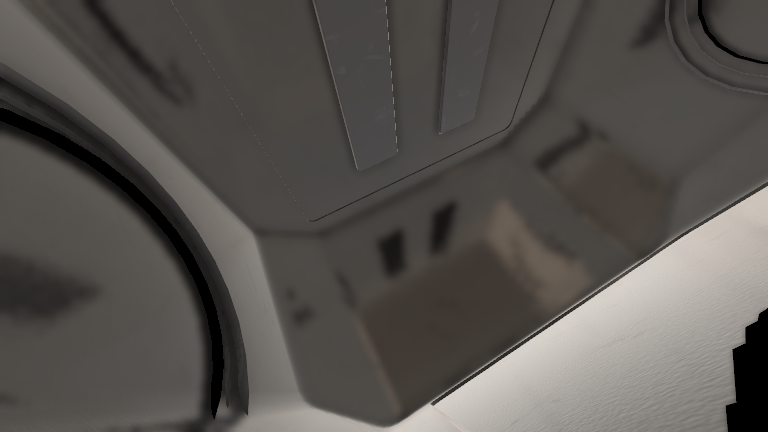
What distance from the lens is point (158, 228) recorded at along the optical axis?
10.8 centimetres

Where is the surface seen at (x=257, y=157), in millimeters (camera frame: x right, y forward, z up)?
(-87, 187, 40)

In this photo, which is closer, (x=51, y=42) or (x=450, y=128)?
(x=51, y=42)

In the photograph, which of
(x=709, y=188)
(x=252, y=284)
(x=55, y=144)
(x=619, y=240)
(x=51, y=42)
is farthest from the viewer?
(x=619, y=240)

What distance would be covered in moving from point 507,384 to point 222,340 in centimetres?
10.9

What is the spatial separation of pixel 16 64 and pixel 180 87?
6.1cm

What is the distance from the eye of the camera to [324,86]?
0.570 feet

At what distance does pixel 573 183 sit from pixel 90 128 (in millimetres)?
346

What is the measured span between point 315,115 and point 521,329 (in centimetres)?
22.5

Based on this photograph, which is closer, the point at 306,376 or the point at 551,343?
the point at 551,343

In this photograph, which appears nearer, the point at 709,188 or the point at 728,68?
the point at 728,68

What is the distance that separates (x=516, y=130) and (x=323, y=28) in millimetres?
254

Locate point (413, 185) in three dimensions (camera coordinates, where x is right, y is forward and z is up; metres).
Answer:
(0.033, 0.302, 0.034)

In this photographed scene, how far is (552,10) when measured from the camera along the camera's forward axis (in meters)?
0.217

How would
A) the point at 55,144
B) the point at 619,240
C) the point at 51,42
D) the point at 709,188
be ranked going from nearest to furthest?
1. the point at 55,144
2. the point at 51,42
3. the point at 709,188
4. the point at 619,240

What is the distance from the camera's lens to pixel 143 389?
7.0 centimetres

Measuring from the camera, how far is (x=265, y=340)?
0.153 m

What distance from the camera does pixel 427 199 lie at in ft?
0.972

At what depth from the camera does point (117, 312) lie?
2.89 inches

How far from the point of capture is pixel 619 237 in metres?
0.249

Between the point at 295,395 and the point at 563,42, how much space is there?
1.156 feet

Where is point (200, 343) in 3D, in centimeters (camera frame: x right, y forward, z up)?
(-6.7, 9.9, -4.6)

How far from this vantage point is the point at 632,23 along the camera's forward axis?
208mm
